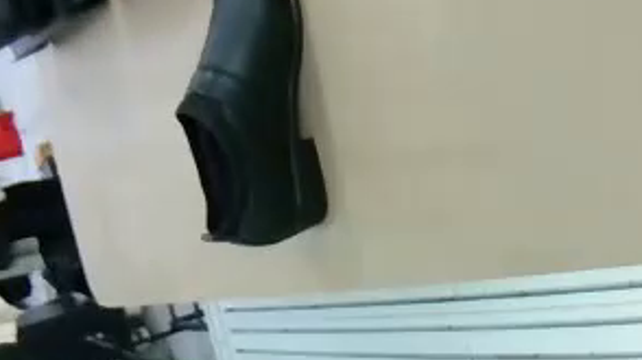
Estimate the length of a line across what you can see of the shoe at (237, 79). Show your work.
Physical size ≈ 8.5 cm
Opposite edges: (191, 86), (297, 71)
Size in the image = √((297 - 191)² + (86 - 71)²) = 107 px
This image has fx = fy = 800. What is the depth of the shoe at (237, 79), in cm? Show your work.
Distance = focal length · physical size / size in the image = 800 · 8.5 / 107 = 63.6 cm
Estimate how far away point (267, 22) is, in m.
0.607
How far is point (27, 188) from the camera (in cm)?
204.5
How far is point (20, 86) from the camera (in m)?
3.102
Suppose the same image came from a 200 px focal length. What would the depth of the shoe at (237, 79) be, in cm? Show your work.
Distance = focal length · physical size / size in the image = 200 · 8.5 / 107 = 15.9 cm
